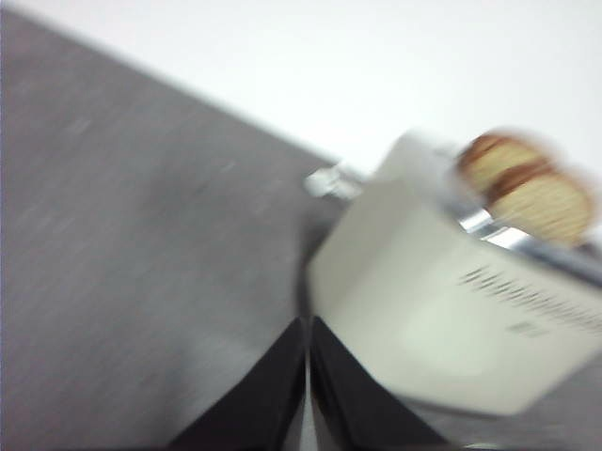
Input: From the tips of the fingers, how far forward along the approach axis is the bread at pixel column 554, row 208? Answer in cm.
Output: Around 20.9 centimetres.
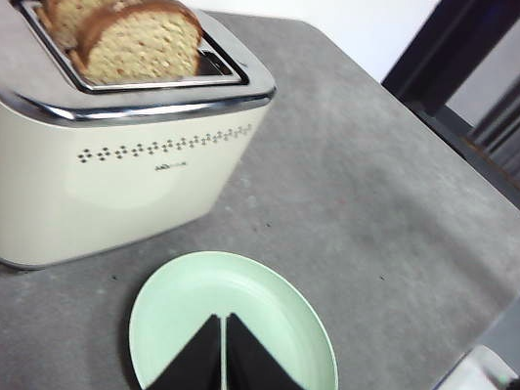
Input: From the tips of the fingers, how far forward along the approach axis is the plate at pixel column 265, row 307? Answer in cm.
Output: Around 29.3 centimetres.
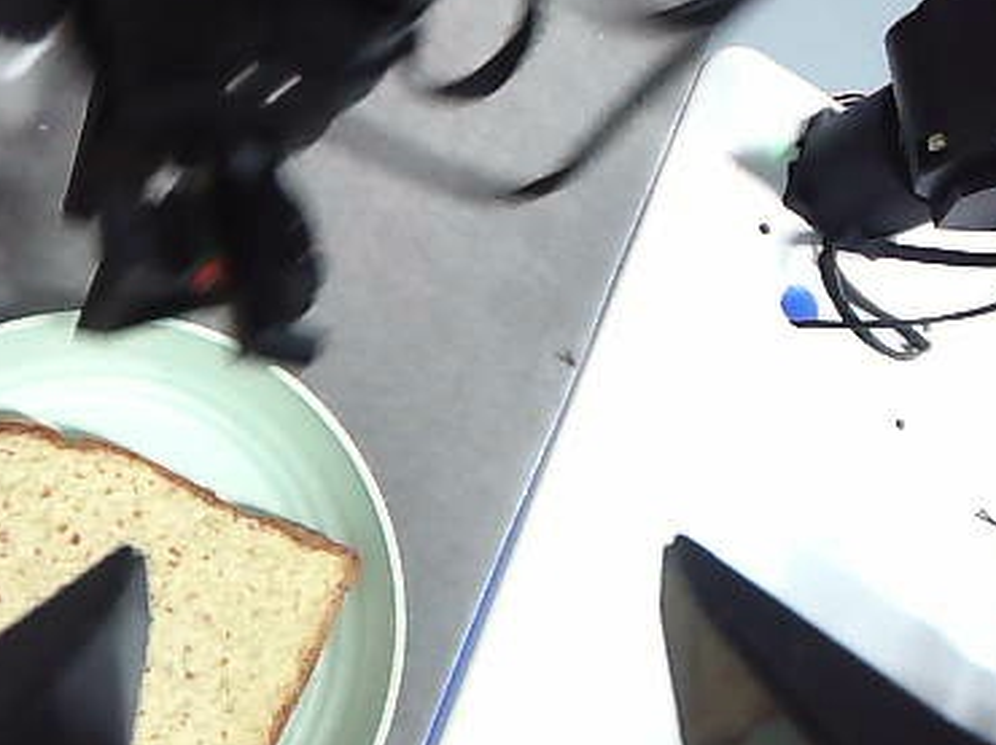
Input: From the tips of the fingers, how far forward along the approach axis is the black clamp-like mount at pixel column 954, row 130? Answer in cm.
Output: Around 33.2 centimetres.
